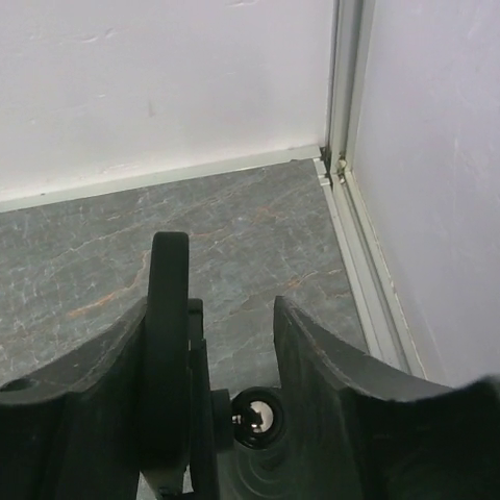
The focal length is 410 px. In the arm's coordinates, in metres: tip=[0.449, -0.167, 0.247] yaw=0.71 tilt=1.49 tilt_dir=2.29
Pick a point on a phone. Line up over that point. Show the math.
Phone: pixel (167, 333)
Where the gripper would land: (258, 438)
Error right in the image ≈ -0.010 m
Error up in the image ≈ -0.021 m (measured in the arm's xy plane; from this camera angle, the point appears above the landing spot)
Image right, in the arm's axes = (cos(yaw), sin(yaw)) = (cos(0.71), sin(0.71)) = (0.758, 0.652)
Image up, in the arm's axes = (-sin(yaw), cos(yaw)) = (-0.652, 0.758)
Move = error right × image right + error up × image up = -0.010 × (0.758, 0.652) + (-0.021) × (-0.652, 0.758) = (0.006, -0.022) m
Goal = tip + move = (0.449, -0.167) + (0.006, -0.022) = (0.455, -0.189) m
Distance to move = √(0.006² + (-0.022)²) = 0.023 m
Lined up before the move (within 0.02 m)? 0.023 ≥ 0.02, so no
